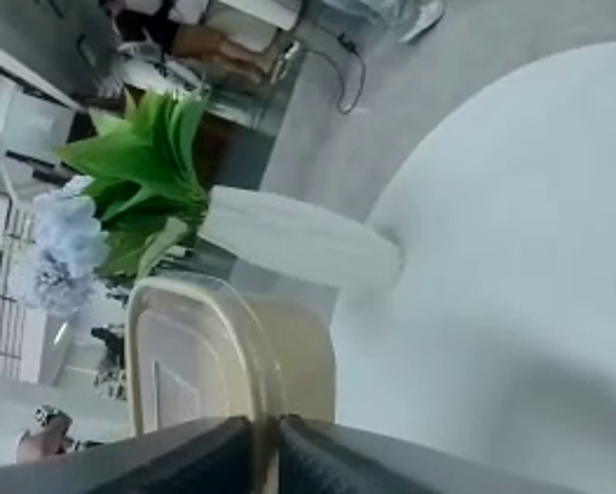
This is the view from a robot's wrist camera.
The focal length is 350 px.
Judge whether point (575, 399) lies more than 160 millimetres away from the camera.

Yes

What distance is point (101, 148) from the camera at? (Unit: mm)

Around 239 millimetres

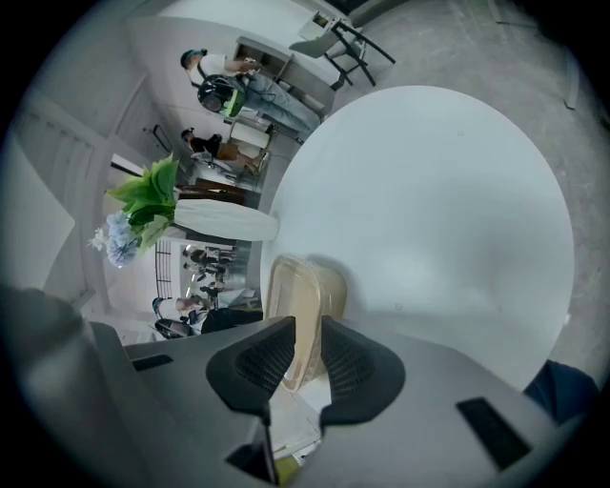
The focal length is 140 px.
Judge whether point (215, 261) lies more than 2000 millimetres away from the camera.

Yes

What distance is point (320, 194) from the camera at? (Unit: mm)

Around 219 millimetres

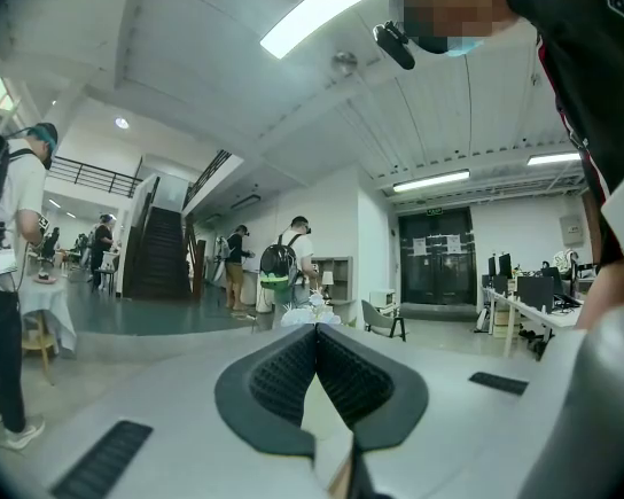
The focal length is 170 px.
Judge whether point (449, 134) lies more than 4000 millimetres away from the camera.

No

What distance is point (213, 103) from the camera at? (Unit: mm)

Around 1531 millimetres

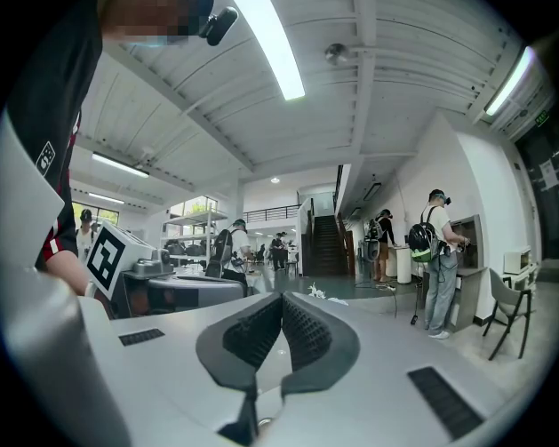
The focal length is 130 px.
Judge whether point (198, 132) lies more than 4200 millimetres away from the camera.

No

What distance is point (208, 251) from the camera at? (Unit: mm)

Around 2211 millimetres

